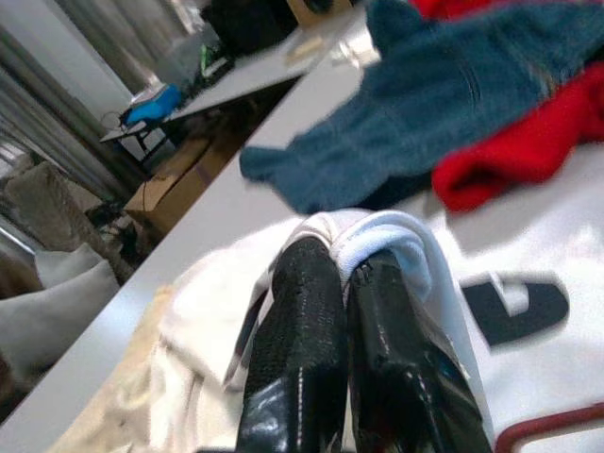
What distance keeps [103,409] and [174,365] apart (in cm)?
13.9

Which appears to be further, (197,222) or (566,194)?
(197,222)

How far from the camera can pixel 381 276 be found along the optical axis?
0.072m

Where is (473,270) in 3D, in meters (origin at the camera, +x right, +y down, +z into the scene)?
(0.146, 0.038, 0.328)

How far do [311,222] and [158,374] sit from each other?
10.18 inches

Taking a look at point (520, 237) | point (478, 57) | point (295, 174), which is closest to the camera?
point (520, 237)

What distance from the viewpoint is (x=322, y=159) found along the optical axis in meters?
0.552

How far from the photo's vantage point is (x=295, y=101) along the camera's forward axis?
837mm

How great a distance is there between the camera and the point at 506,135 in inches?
14.49

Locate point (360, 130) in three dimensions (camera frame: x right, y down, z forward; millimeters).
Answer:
(80, -134, 534)

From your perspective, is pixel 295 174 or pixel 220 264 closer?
pixel 220 264

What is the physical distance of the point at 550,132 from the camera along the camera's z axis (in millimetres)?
340

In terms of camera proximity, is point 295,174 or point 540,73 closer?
point 540,73

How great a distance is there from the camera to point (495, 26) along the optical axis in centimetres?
40.0

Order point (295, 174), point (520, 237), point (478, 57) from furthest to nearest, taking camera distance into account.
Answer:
point (295, 174)
point (478, 57)
point (520, 237)

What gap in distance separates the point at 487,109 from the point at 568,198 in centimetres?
12.4

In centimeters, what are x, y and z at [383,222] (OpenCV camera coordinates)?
(1.8, -0.1, 8.7)

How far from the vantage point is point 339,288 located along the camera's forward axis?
0.074 meters

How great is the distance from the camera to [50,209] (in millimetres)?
1223

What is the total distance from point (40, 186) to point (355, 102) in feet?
3.529

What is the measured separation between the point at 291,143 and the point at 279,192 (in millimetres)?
133

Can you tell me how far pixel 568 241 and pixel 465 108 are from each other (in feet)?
0.621

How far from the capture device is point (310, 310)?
67mm
